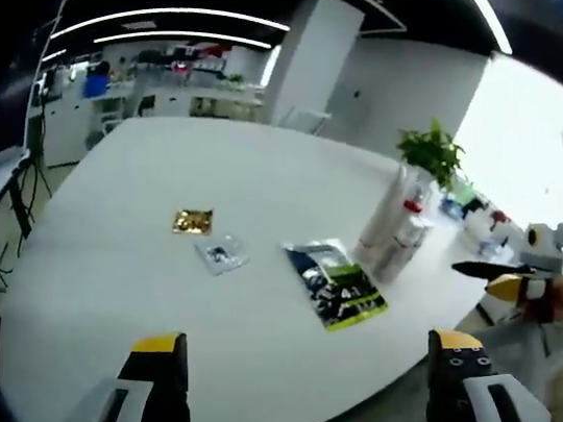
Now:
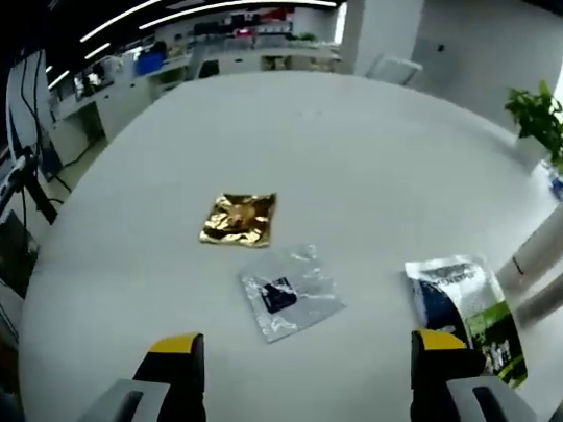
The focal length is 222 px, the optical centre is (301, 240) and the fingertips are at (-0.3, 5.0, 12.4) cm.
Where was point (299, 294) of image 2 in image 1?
[229, 254]
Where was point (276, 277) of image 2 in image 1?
[216, 246]
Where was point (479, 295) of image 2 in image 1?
[335, 259]
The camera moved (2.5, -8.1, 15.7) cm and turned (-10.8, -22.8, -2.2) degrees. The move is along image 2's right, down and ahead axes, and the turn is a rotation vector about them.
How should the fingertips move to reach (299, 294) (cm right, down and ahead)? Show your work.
In image 1: (229, 254)
Lens distortion: small
Corrected for the turn = (229, 254) rotated by (10.8, 22.8, 2.2) degrees = (320, 211)
Disparity in y = 211 − 294 = -83 px
Pixels from centre = 211 − 240 = -29 px
Depth = (focal length × move down − pixels from centre × move ahead) / disparity = (222 × (-8.1) − (-29) × 15.7) / (-83) = (-1798.2 − (-455.3)) / (-83) = -1342.9 / (-83) = 16.2 cm
Right of the camera = (x − centre x) × depth / focal length = (299 − 301) × 16.2 / 222 = -0.1 cm
Down from the camera = (y − centre y) × depth / focal length = (294 − 240) × 16.2 / 222 = 3.9 cm
From the fingertips = (right, down, depth) − fingertips = (-0.1, 3.9, 16.2) − (-0.3, 5.0, 12.4) = (0.2, -1.1, 3.8) cm
Between the fingers? no
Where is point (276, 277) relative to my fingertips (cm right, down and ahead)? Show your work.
In image 1: (216, 246)
Lens distortion: small
Corrected for the turn = (216, 246) rotated by (10.8, 22.8, 2.2) degrees = (309, 203)
Disparity in y = 203 − 277 = -74 px
Pixels from centre = 203 − 240 = -37 px
Depth = (focal length × move down − pixels from centre × move ahead) / disparity = (222 × (-8.1) − (-37) × 15.7) / (-74) = (-1798.2 − (-580.9)) / (-74) = -1217.3 / (-74) = 16.4 cm
Right of the camera = (x − centre x) × depth / focal length = (276 − 301) × 16.4 / 222 = -1.8 cm
Down from the camera = (y − centre y) × depth / focal length = (277 − 240) × 16.4 / 222 = 2.7 cm
From the fingertips = (right, down, depth) − fingertips = (-1.8, 2.7, 16.4) − (-0.3, 5.0, 12.4) = (-1.5, -2.3, 4.0) cm
Between the fingers? no
